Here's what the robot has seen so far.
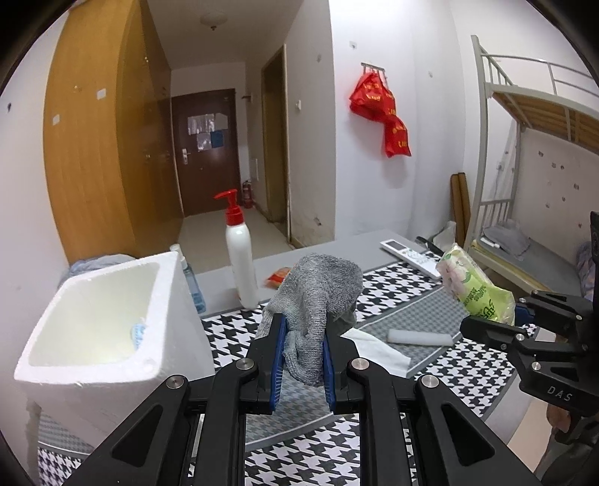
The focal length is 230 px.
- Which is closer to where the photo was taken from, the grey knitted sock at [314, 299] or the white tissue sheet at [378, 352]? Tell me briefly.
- The grey knitted sock is closest.
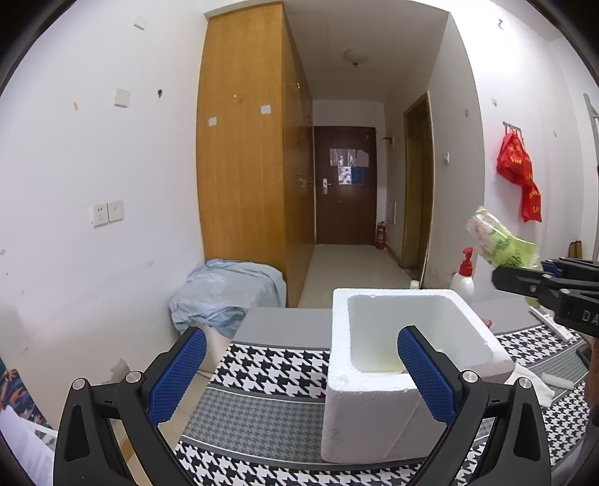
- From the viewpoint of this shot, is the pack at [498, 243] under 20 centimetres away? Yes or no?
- Yes
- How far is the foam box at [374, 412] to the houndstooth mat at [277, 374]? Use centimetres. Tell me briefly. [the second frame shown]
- approx 24.4 centimetres
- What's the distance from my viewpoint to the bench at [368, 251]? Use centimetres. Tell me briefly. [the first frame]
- Close to 56.3 centimetres.
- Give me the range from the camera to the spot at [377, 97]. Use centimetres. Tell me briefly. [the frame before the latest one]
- I'd estimate 105.8 centimetres.
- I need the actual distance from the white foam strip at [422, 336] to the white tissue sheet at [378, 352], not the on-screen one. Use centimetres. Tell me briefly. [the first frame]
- Somewhere around 8.2 centimetres.
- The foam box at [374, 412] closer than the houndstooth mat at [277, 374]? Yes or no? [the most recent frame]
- Yes
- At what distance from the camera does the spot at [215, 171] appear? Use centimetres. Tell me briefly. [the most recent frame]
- Estimated at 132.1 centimetres.
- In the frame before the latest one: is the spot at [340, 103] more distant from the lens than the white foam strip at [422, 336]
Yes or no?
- Yes
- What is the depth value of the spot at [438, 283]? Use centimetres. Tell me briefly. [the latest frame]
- It's roughly 177.4 centimetres from the lens.
